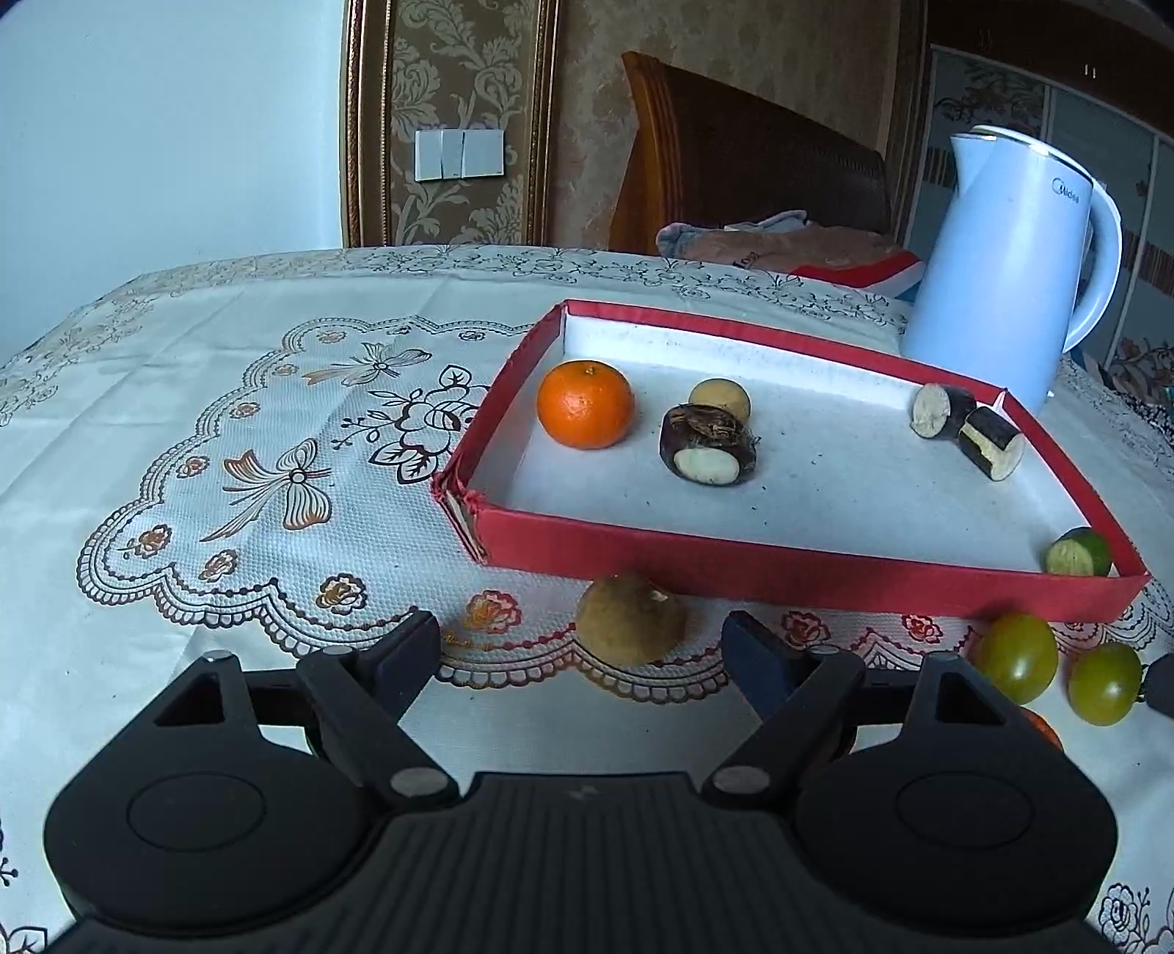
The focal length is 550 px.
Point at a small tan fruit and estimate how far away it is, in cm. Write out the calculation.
Location: (722, 400)
Opposite edges: (695, 385), (750, 407)
Size in the image = √((750 − 695)² + (407 − 385)²) = 59 px
Actual size ≈ 2.9 cm
Depth = focal length × actual size / size in the image = 550 × 2.9 / 59 = 27.0 cm
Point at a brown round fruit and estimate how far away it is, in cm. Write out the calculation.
Location: (630, 621)
Opposite edges: (582, 596), (674, 649)
Size in the image = √((674 − 582)² + (649 − 596)²) = 106 px
Actual size ≈ 3.1 cm
Depth = focal length × actual size / size in the image = 550 × 3.1 / 106 = 16.1 cm
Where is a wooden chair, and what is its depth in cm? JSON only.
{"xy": [734, 147], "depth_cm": 118.7}
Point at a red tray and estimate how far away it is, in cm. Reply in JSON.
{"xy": [734, 579], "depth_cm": 17.3}
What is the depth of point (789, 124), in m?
1.351
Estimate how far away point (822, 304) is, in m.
0.507
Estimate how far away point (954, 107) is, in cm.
220.9
